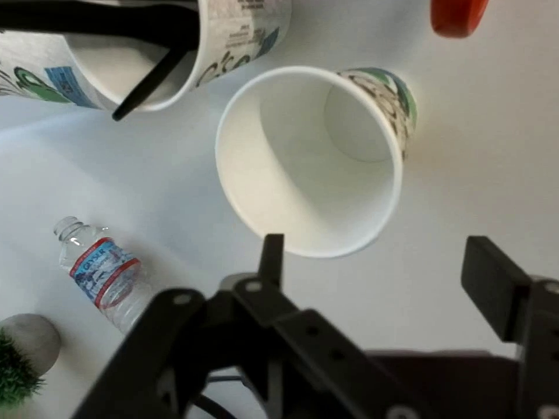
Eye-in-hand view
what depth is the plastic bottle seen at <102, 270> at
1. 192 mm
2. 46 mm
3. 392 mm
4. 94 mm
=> 3
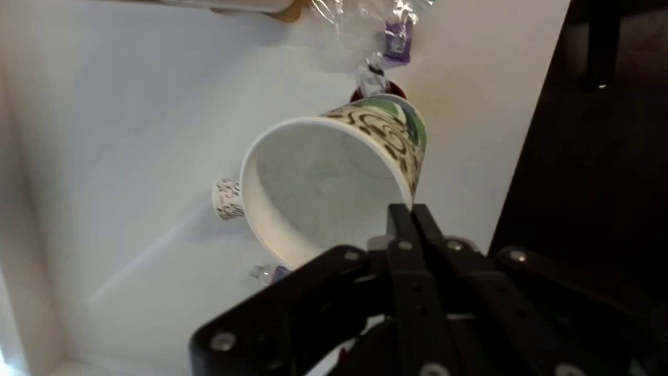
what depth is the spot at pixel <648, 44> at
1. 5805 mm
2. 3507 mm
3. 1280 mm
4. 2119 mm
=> 3
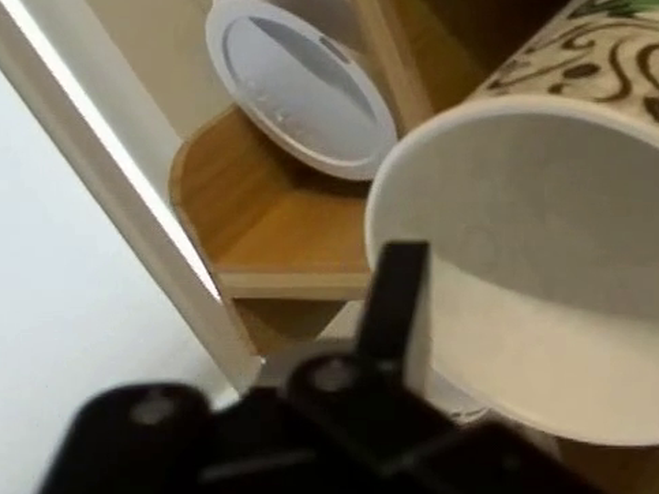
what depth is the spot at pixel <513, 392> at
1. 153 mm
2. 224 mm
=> 2
